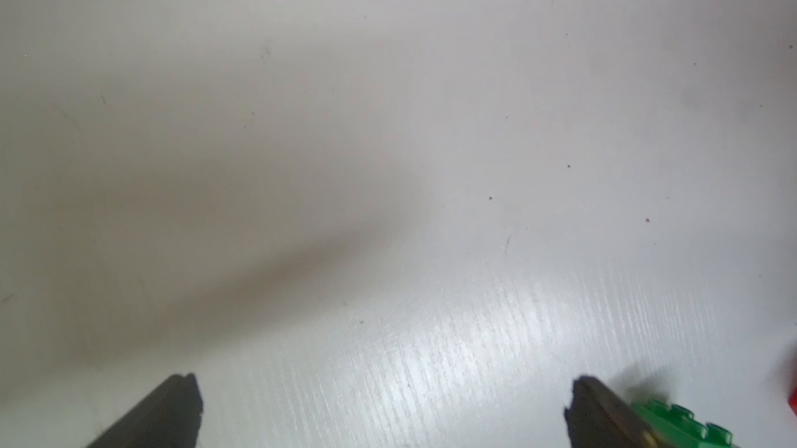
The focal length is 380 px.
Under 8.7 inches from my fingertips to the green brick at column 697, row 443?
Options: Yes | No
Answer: Yes
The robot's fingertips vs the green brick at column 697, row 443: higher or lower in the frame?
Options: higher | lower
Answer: higher
